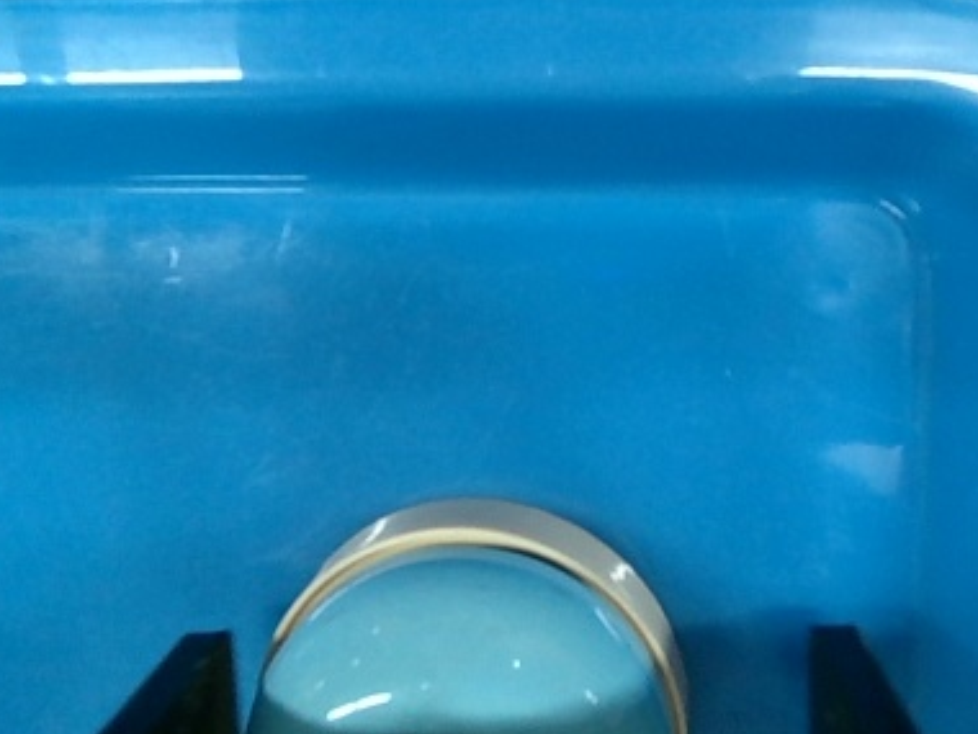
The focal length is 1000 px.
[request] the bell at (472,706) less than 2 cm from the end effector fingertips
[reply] No
